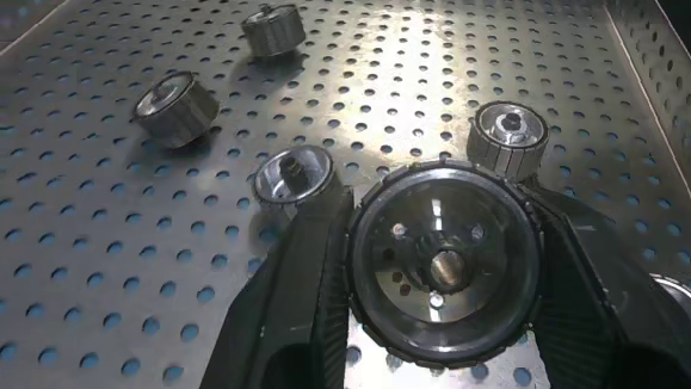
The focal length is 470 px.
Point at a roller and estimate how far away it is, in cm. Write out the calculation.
Pixel: (444, 265)
Edge pixels: (445, 159), (445, 366)
Span in pixels = 366 - 159 = 207 px
True span ≈ 3.9 cm
Depth = focal length * true span / span in pixels = 470 * 3.9 / 207 = 8.9 cm
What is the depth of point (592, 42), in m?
0.32
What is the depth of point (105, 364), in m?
0.16
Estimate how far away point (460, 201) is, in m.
0.09
